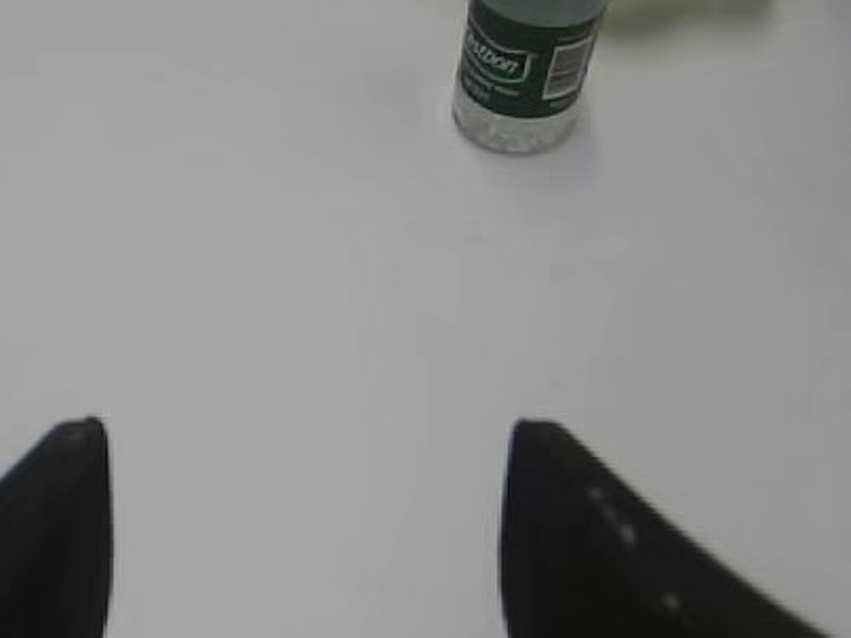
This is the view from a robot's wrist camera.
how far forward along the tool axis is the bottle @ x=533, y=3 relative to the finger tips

33.5 cm

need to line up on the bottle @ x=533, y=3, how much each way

right by 10.0 cm, up by 0.5 cm

